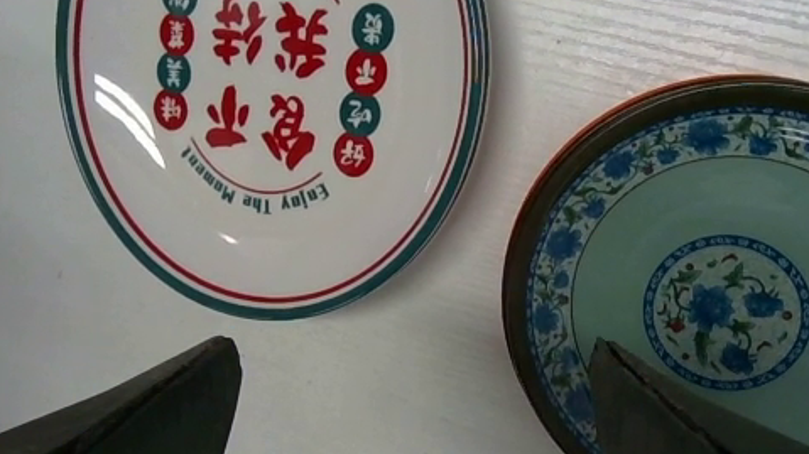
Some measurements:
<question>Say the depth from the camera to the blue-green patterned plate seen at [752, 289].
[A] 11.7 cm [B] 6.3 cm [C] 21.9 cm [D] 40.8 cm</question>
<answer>C</answer>
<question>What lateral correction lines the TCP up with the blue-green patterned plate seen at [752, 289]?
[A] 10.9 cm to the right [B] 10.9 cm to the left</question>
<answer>A</answer>
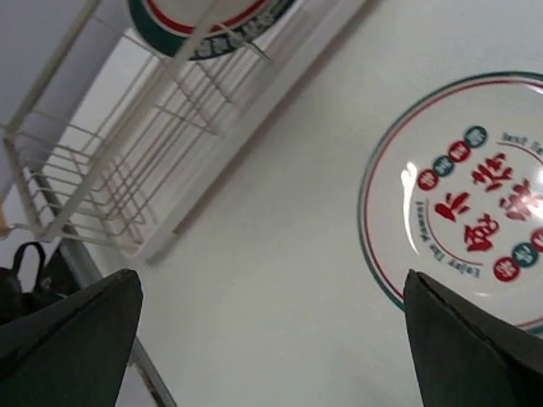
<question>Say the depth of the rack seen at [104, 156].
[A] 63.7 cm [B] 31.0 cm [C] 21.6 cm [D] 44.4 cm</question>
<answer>D</answer>
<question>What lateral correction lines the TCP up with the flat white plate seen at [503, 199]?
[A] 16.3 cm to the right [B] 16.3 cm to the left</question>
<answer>A</answer>
